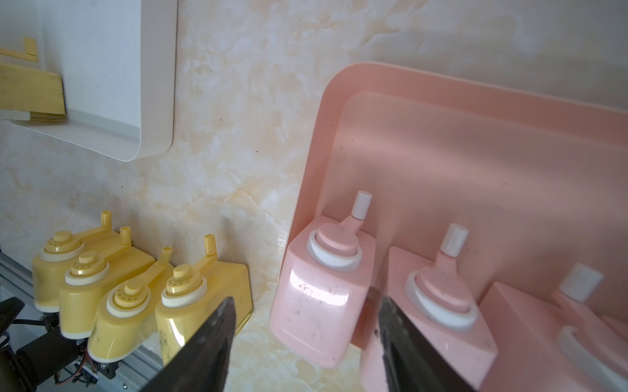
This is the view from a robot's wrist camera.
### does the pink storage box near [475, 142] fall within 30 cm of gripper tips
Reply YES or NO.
YES

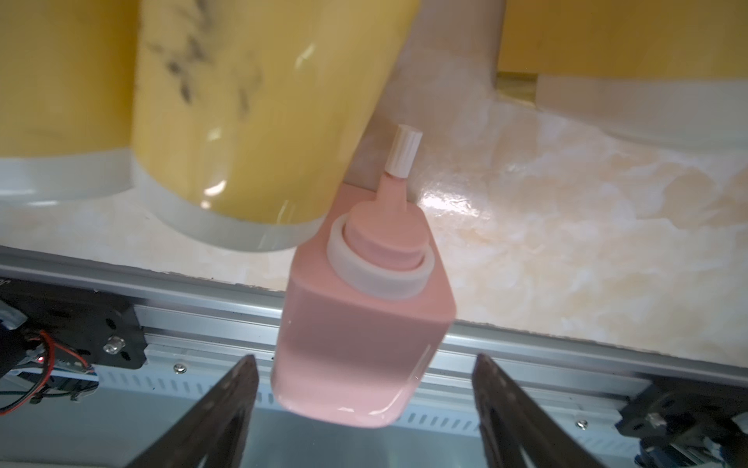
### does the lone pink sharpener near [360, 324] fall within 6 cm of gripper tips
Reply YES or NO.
YES

